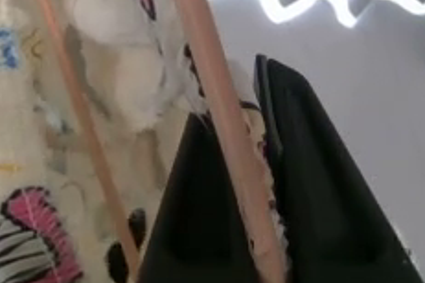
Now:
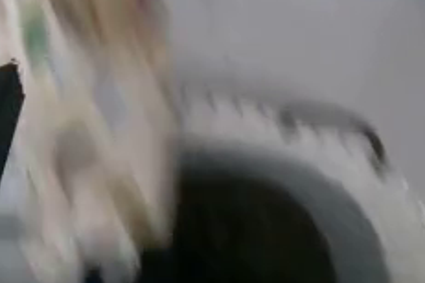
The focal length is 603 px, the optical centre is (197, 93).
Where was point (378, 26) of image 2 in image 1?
[346, 72]
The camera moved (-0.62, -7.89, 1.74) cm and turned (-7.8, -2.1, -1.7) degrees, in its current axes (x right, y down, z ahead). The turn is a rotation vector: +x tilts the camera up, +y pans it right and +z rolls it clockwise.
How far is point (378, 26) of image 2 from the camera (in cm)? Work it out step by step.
Same point in image 1: (346, 72)
Lens distortion: small
With the camera's turn undone = (346, 72) rotated by (7.8, 2.1, 1.7) degrees = (374, -7)
Parallax in y = -7 - 26 = -33 px
Pixels from centre = -7 - 93 = -100 px
Depth = (focal length × move down - pixels from centre × move ahead) / parallax = (603 × (-7.89) - (-100) × 1.74) / (-33) = (-4757.67 - (-174)) / (-33) = -4583.67 / (-33) = 138.9 cm
